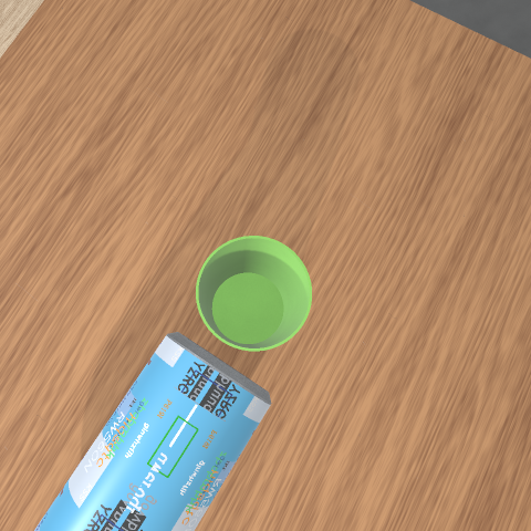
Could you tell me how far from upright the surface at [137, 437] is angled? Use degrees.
Roughly 65 degrees.
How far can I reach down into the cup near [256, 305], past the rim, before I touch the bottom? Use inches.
Roughly 2.6 inches.
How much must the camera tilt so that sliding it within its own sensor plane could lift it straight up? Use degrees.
Roughly 77 degrees.
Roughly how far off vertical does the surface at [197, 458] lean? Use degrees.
Roughly 65 degrees.
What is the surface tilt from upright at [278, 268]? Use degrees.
Roughly 4 degrees.
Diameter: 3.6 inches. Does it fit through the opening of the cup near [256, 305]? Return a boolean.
False
